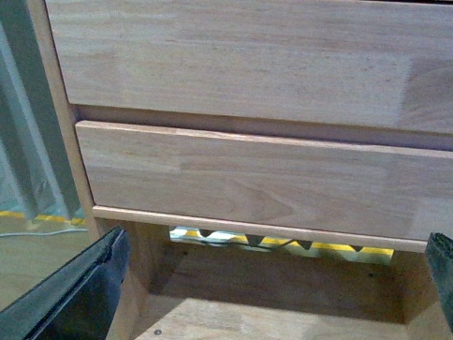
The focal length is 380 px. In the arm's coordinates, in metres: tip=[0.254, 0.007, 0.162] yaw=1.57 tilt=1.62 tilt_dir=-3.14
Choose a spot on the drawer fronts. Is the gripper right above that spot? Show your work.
Drawer fronts: pixel (299, 57)
Spot straight below the gripper: below the image
Error right in the image ≈ 0.050 m
Error up in the image ≈ 0.303 m
Image right, in the arm's axes = (cos(yaw), sin(yaw)) = (cos(1.57), sin(1.57)) = (0.001, 1.000)
Image up, in the arm's axes = (-sin(yaw), cos(yaw)) = (-1.000, 0.001)
Move = error right × image right + error up × image up = 0.050 × (0.001, 1.000) + 0.303 × (-1.000, 0.001) = (-0.303, 0.050) m
Target = tip + move = (0.254, 0.007) + (-0.303, 0.050) = (-0.049, 0.057) m
Length of the move = √((-0.303)² + 0.050²) = 0.307 m
Lined up (within 0.02 m)? 0.307 ≥ 0.02, so no
